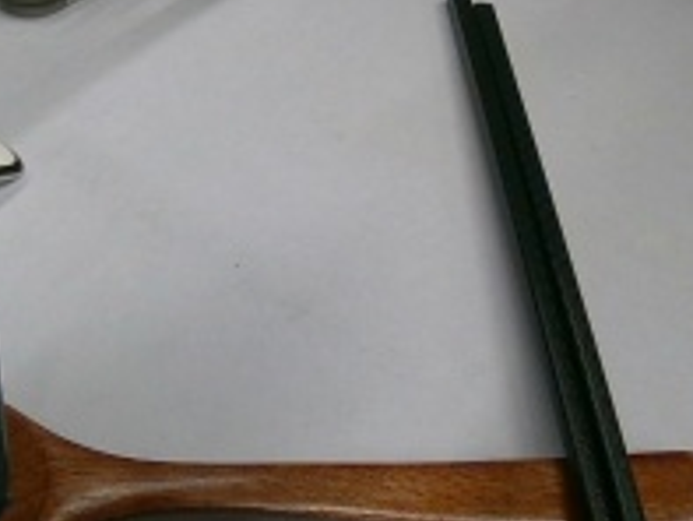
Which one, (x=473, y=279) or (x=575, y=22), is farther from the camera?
(x=575, y=22)

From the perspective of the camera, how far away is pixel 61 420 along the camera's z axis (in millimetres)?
137

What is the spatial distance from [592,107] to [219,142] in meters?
0.109

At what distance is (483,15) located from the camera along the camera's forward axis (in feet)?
0.778

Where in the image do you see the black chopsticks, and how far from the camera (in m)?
[561,311], 0.165 m

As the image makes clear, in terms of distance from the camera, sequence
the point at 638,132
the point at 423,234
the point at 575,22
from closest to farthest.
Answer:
the point at 423,234
the point at 638,132
the point at 575,22

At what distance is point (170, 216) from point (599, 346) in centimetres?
10.0

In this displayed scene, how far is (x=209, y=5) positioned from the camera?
9.00 inches

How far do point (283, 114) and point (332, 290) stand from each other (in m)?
0.058

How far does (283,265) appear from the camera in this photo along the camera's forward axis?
16.9 centimetres

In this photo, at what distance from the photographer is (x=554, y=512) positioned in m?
0.134

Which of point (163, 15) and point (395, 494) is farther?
point (163, 15)

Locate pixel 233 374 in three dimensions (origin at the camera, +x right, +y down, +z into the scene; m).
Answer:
(-0.022, 0.023, 0.149)

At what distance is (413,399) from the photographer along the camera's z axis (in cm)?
15.3

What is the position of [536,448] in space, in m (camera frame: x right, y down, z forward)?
(0.037, 0.037, 0.150)

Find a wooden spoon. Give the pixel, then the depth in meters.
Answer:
(290, 494), 0.127 meters

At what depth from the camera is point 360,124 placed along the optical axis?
0.204 metres

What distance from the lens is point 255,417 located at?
144 mm

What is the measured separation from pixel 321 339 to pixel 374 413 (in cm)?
1.9
